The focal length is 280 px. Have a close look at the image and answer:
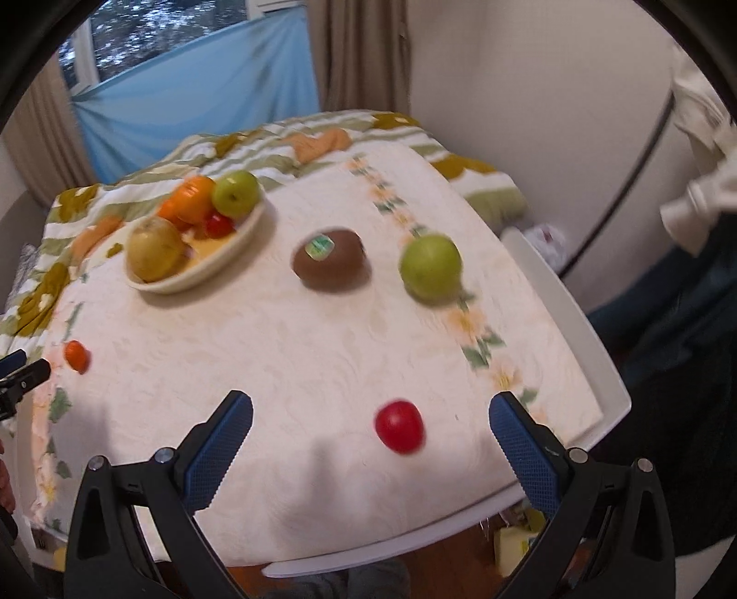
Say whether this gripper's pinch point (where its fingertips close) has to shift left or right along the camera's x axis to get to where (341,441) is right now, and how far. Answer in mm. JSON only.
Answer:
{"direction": "left", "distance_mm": 19}

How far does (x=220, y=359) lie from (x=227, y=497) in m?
0.112

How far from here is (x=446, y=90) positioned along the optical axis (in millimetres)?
818

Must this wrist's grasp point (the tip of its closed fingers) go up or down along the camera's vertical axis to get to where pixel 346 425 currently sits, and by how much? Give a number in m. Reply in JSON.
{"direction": "down", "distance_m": 0.039}

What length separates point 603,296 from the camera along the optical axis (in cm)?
54.6

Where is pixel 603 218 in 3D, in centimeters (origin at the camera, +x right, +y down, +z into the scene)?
(43.0, -17.7, 36.2)

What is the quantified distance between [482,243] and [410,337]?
13.0cm

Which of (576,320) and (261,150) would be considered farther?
(261,150)

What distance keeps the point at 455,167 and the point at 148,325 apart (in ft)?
2.021

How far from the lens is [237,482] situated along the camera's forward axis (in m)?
0.156

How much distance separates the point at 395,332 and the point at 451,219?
15.4 centimetres

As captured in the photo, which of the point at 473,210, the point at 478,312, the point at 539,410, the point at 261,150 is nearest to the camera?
the point at 539,410

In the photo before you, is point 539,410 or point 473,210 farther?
point 473,210

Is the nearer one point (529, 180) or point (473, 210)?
point (473, 210)

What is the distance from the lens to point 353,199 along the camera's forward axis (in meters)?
0.325

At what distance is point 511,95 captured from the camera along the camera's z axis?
561 millimetres

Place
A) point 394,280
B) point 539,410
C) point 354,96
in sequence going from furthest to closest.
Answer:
1. point 354,96
2. point 394,280
3. point 539,410

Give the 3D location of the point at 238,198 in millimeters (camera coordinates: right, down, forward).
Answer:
(-133, -119, 250)

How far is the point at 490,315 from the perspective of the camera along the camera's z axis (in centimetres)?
22.6

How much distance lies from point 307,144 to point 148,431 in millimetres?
876

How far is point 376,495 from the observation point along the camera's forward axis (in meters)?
0.154

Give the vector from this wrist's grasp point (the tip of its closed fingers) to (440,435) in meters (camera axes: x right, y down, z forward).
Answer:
(0.047, 0.045, 0.046)

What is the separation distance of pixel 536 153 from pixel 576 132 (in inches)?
6.53

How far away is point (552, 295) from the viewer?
20.5cm

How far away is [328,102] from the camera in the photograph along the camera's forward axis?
113.5 cm

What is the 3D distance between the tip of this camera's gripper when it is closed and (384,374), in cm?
7.5

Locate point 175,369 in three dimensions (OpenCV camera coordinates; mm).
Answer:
(-171, 48, 204)
